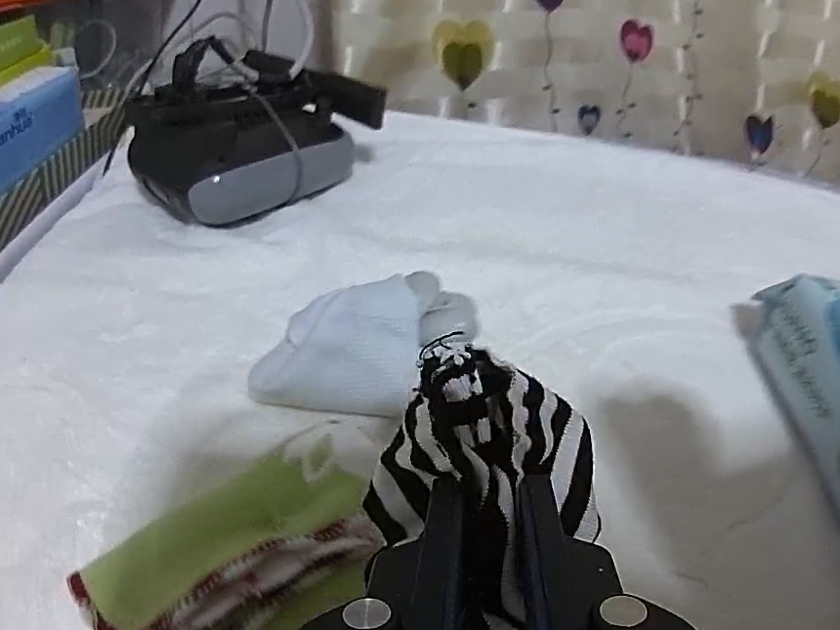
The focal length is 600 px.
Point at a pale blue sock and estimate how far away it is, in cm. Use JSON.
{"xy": [360, 349], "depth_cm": 21.7}
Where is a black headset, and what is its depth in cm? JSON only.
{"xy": [236, 153], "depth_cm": 31.3}
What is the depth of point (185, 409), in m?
0.23
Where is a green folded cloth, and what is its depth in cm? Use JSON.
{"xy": [224, 555], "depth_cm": 14.6}
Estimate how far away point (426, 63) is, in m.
0.56
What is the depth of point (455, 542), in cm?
9.7
